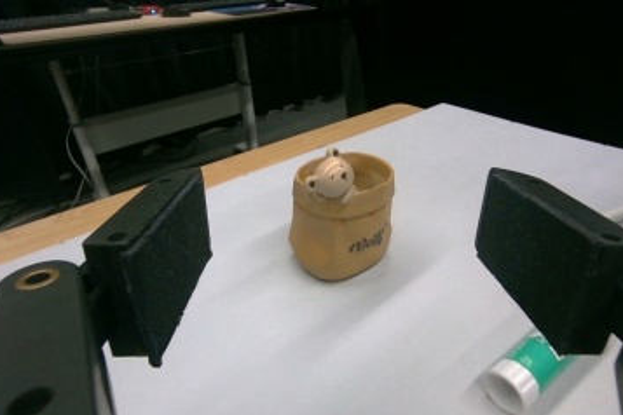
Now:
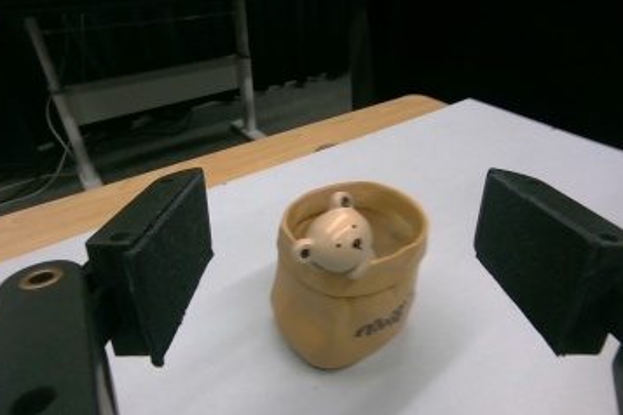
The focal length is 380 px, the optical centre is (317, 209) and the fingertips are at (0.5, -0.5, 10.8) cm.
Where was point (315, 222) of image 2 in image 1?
[318, 167]
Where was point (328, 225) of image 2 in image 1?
[326, 167]
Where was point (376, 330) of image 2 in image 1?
[363, 248]
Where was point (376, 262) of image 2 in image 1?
[358, 193]
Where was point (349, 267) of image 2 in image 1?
[341, 193]
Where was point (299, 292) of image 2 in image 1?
[308, 222]
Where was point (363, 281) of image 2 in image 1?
[351, 206]
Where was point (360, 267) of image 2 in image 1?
[347, 195]
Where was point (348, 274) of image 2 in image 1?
[340, 200]
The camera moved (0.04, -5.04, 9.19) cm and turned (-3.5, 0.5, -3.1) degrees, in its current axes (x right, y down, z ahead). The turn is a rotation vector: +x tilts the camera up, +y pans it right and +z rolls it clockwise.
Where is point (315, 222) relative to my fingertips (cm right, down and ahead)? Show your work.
In image 1: (318, 167)
Lens distortion: small
Corrected for the turn = (318, 167) rotated by (3.5, -0.5, 3.1) degrees = (318, 143)
Disparity in y = 143 - 222 = -79 px
Pixels from centre = 143 - 209 = -66 px
Depth = (focal length × move down - pixels from centre × move ahead) / disparity = (380 × (-5.04) - (-66) × 9.19) / (-79) = (-1915.2 - (-606.54)) / (-79) = -1308.66 / (-79) = 16.6 cm
Right of the camera = (x - centre x) × depth / focal length = (315 - 317) × 16.6 / 380 = -0.1 cm
Down from the camera = (y - centre y) × depth / focal length = (222 - 209) × 16.6 / 380 = 0.6 cm
Offset = (right, down, depth) - fingertips = (-0.1, 0.6, 16.6) - (0.5, -0.5, 10.8) = (-0.6, 1.1, 5.8) cm
Between the fingers? no
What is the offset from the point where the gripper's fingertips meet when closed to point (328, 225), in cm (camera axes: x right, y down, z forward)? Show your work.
In image 1: (326, 167)
Lens distortion: small
Corrected for the turn = (326, 167) rotated by (3.5, -0.5, 3.1) degrees = (326, 144)
Disparity in y = 144 - 225 = -81 px
Pixels from centre = 144 - 209 = -65 px
Depth = (focal length × move down - pixels from centre × move ahead) / disparity = (380 × (-5.04) - (-65) × 9.19) / (-81) = (-1915.2 - (-597.35)) / (-81) = -1317.85 / (-81) = 16.3 cm
Right of the camera = (x - centre x) × depth / focal length = (328 - 317) × 16.3 / 380 = 0.5 cm
Down from the camera = (y - centre y) × depth / focal length = (225 - 209) × 16.3 / 380 = 0.7 cm
Offset = (right, down, depth) - fingertips = (0.5, 0.7, 16.3) - (0.5, -0.5, 10.8) = (0.0, 1.2, 5.5) cm
Between the fingers? no
